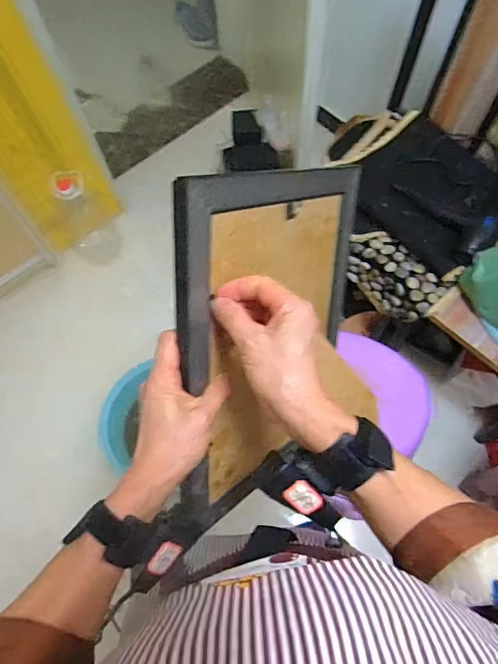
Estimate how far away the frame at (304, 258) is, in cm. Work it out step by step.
Endpoints: (189, 176), (196, 513)
Actual span: about 34.8 cm
Span in pixels = sqrt((196 - 189)^2 + (513 - 176)^2) = 337 px
Focal length: about 460 px
Depth = focal length * actual span / span in pixels = 460 * 34.8 / 337 = 47.5 cm
